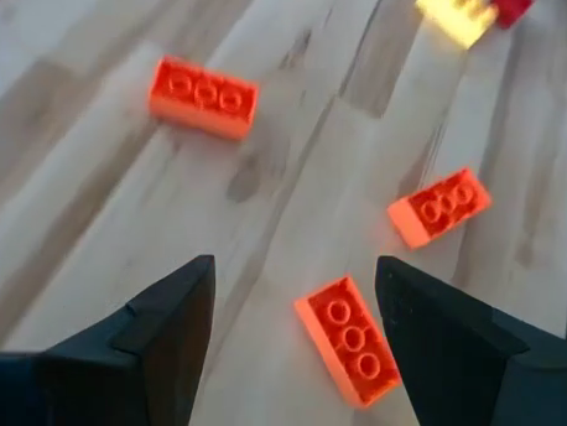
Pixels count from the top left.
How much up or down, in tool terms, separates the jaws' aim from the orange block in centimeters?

Down: 9.0 centimeters

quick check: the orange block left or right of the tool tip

Right

